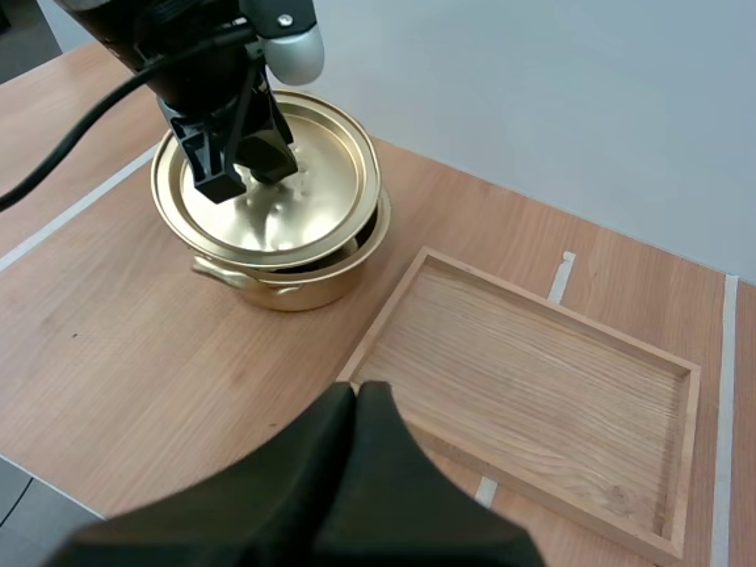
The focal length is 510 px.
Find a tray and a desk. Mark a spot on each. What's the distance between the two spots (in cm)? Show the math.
Tray: at (530, 365), depth ≈ 42.0 cm
Desk: at (112, 341), depth ≈ 39.8 cm
Offset in the image plane ≈ 33.5 cm
Depth offset = 42.0 − 39.8 = 2.2 cm
Straight-line distance = √(offset in the image plane² + depth offset²) = √(33.5² + 2.2²) = 33.6 cm
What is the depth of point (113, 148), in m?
0.536
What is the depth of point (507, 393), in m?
0.402
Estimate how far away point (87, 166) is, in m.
0.516
